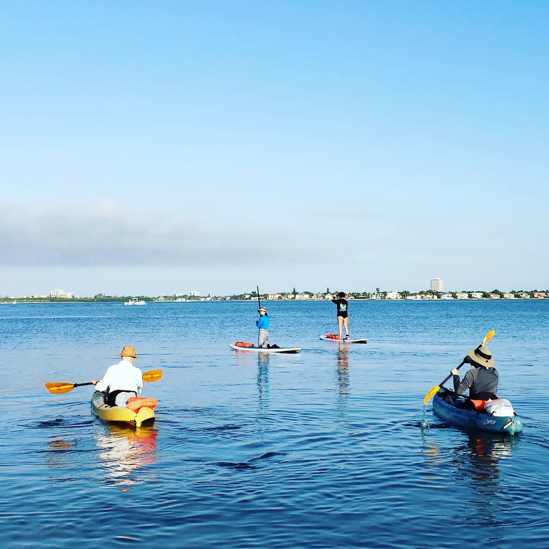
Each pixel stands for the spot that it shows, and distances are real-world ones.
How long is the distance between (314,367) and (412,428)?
13486mm

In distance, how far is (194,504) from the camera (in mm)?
9555

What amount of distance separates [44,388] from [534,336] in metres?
40.1

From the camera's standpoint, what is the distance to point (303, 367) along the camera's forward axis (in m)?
28.5

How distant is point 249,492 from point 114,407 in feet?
21.3

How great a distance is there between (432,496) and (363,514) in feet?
4.72

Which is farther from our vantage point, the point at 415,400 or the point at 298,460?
the point at 415,400

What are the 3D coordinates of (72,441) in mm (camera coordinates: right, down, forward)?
(-4500, 3719, 13914)

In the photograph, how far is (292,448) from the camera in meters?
13.0

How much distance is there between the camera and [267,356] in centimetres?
3378

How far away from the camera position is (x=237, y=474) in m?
11.1

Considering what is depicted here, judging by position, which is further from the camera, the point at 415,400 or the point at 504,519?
the point at 415,400

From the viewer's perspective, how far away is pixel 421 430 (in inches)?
586

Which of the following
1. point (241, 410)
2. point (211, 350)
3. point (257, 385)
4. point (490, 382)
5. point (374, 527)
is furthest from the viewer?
point (211, 350)

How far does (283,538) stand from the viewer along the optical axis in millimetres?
8336

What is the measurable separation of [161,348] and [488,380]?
28895 mm

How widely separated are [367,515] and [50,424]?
9.89 m

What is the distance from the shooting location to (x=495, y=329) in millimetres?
63344

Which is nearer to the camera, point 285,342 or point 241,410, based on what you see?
point 241,410

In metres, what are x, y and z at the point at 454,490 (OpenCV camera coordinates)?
(2.95, 3.54, 10.26)

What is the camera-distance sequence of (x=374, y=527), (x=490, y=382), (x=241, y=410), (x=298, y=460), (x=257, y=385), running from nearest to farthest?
(x=374, y=527) → (x=298, y=460) → (x=490, y=382) → (x=241, y=410) → (x=257, y=385)

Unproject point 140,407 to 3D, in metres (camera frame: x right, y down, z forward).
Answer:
(-3.28, 3.26, 15.37)

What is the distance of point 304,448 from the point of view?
513 inches
